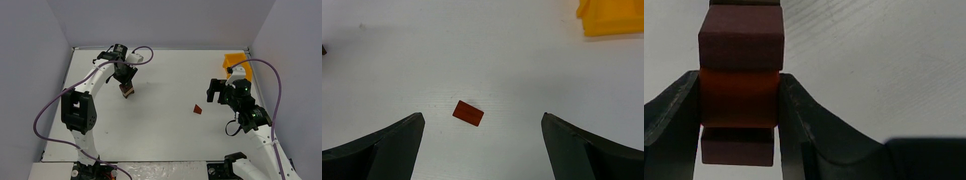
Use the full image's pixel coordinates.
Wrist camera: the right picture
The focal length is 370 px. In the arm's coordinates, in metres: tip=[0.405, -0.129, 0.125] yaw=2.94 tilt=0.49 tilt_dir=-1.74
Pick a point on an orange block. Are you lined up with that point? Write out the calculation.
Orange block: pixel (739, 88)
Spot straight below the gripper: (740, 80)
Error right in the picture ≈ 0.000 m
Error up in the picture ≈ 0.004 m
Picture right, in the arm's axes = (cos(yaw), sin(yaw)) = (cos(2.94), sin(2.94)) = (-0.980, 0.200)
Picture up, in the arm's axes = (-sin(yaw), cos(yaw)) = (-0.200, -0.980)
Move = error right × picture right + error up × picture up = 0.000 × (-0.980, 0.200) + 0.004 × (-0.200, -0.980) = (-0.001, -0.004) m
Target = tip + move = (0.405, -0.129) + (-0.001, -0.004) = (0.404, -0.133) m
Distance to move = √((-0.001)² + (-0.004)²) = 0.004 m
Lined up (within 0.02 m)? 0.004 < 0.02, so yes
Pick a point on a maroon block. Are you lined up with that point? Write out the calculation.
Maroon block: pixel (742, 45)
Spot straight below the gripper: (740, 80)
Error right in the picture ≈ 0.001 m
Error up in the picture ≈ 0.022 m
Picture right, in the arm's axes = (cos(yaw), sin(yaw)) = (cos(2.94), sin(2.94)) = (-0.980, 0.200)
Picture up, in the arm's axes = (-sin(yaw), cos(yaw)) = (-0.200, -0.980)
Move = error right × picture right + error up × picture up = 0.001 × (-0.980, 0.200) + 0.022 × (-0.200, -0.980) = (-0.005, -0.021) m
Target = tip + move = (0.405, -0.129) + (-0.005, -0.021) = (0.400, -0.150) m
Distance to move = √((-0.005)² + (-0.021)²) = 0.022 m
Lined up (within 0.02 m)? 0.022 ≥ 0.02, so no
